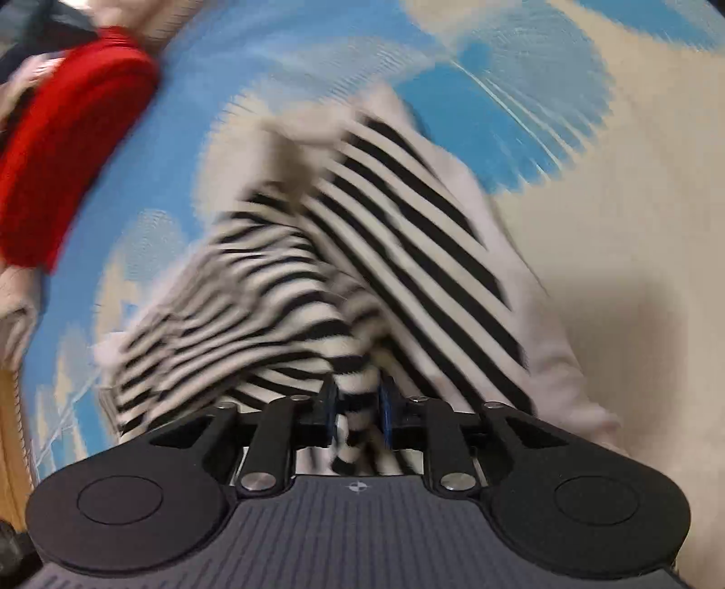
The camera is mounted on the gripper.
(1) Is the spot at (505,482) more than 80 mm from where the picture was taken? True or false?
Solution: false
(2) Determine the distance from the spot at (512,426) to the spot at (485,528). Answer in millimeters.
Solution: about 41 mm
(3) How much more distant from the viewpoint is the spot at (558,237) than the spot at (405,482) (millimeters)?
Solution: about 104 mm
